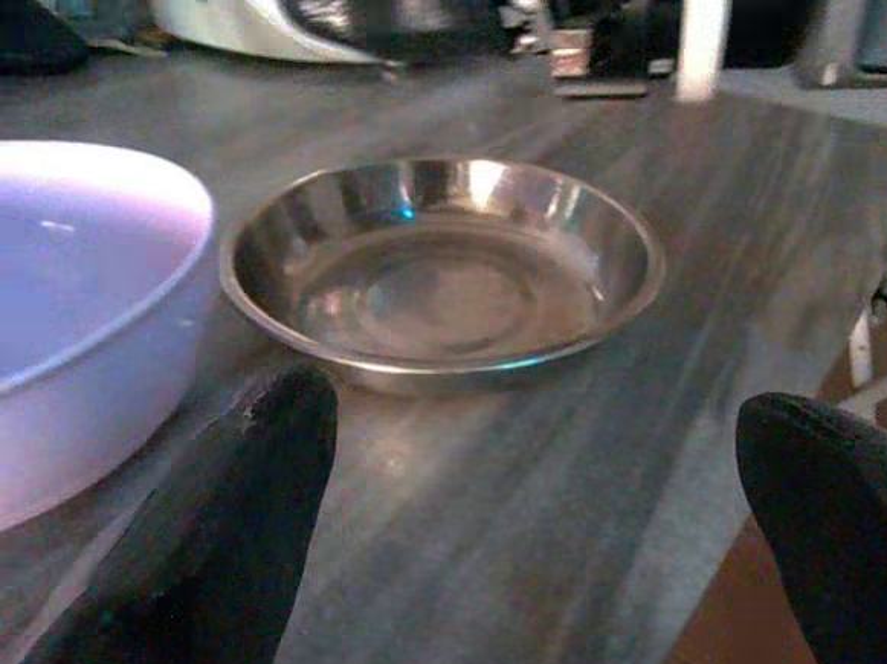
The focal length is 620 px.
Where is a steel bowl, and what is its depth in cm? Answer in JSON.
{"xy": [449, 273], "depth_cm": 25.9}
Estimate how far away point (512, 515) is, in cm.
17.4
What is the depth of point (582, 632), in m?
0.150
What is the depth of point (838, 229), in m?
0.318
